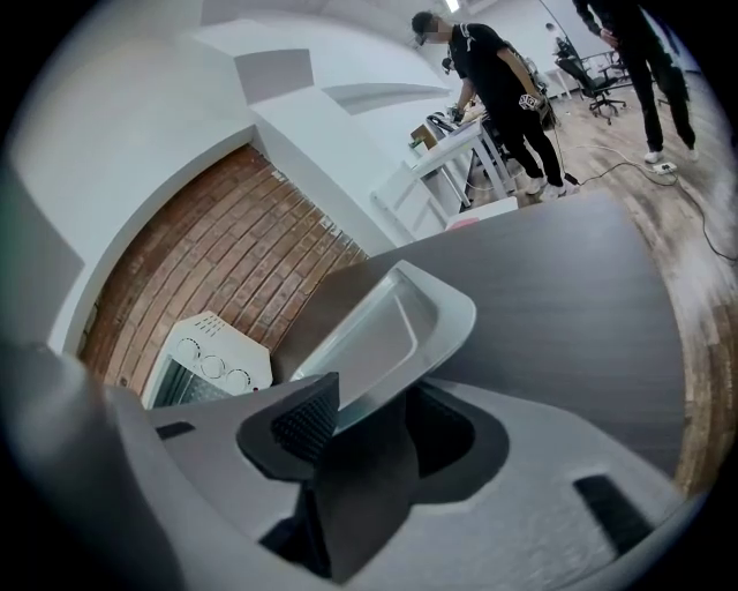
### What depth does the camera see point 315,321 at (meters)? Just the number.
0.465

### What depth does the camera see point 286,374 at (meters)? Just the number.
0.378

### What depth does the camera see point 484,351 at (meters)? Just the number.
0.130

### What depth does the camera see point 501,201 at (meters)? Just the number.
0.707

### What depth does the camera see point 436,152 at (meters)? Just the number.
0.966

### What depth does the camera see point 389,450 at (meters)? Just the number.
0.124

